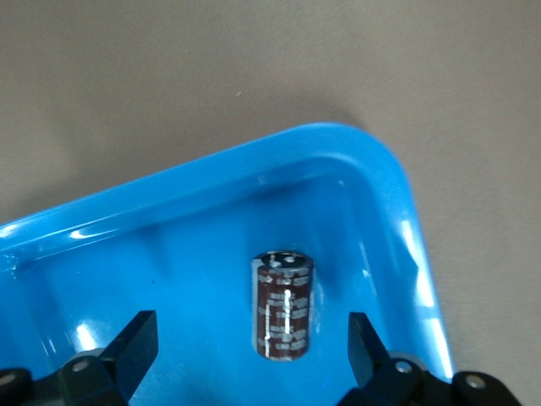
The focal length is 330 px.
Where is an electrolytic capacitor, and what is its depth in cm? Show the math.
Location: (282, 304)
Endpoints: (282, 250), (282, 360)
Apparent span = 360 - 250 = 110 px
True span ~ 5.2 cm
Distance from the camera = focal length * true span / apparent span = 330 * 5.2 / 110 = 15.6 cm
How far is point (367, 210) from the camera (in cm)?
14.9
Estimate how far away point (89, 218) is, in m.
0.157
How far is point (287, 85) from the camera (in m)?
0.160
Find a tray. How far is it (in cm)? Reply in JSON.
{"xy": [389, 182], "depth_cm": 12.9}
